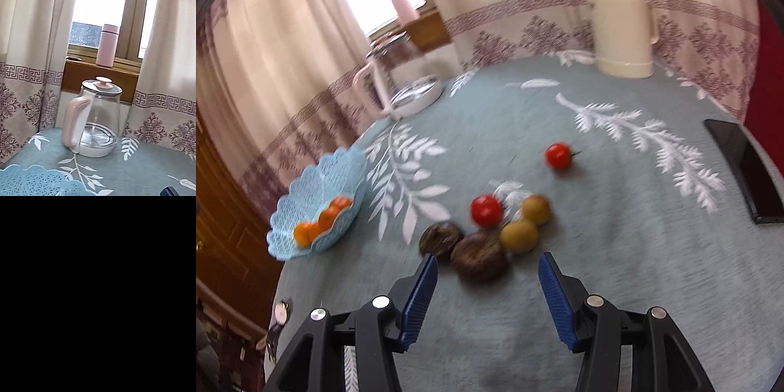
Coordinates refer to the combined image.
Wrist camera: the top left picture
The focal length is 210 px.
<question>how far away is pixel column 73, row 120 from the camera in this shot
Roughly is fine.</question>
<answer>Pixel column 73, row 120 sits about 50cm away.</answer>
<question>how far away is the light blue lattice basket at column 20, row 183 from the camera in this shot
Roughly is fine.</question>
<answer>The light blue lattice basket at column 20, row 183 sits about 33cm away.</answer>
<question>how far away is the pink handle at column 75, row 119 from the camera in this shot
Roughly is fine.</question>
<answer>The pink handle at column 75, row 119 sits about 50cm away.</answer>
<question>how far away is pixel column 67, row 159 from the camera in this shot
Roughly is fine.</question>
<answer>Pixel column 67, row 159 sits about 51cm away.</answer>
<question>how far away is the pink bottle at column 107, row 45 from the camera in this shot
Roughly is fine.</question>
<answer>The pink bottle at column 107, row 45 sits about 77cm away.</answer>
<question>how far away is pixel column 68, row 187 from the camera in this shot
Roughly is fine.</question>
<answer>Pixel column 68, row 187 sits about 35cm away.</answer>
